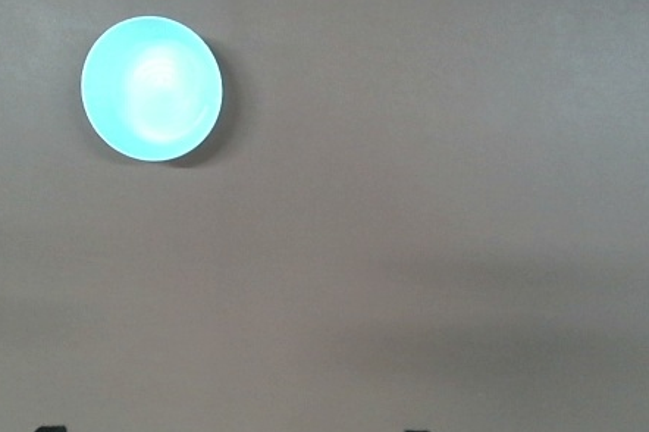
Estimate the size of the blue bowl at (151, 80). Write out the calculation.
Real size ≈ 12.0 cm
Edge pixels: (151, 16), (151, 160)
Size in pixels = 160 - 16 = 144 px
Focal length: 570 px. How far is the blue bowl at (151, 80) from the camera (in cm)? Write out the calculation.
Distance = focal length * real size / size in pixels = 570 * 12.0 / 144 = 47.5 cm
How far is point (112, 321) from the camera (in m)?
0.560
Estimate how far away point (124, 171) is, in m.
0.532
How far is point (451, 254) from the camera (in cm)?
54.4
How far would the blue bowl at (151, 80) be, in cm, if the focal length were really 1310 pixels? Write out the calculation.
Distance = focal length * real size / size in pixels = 1310 * 12.0 / 144 = 109.2 cm
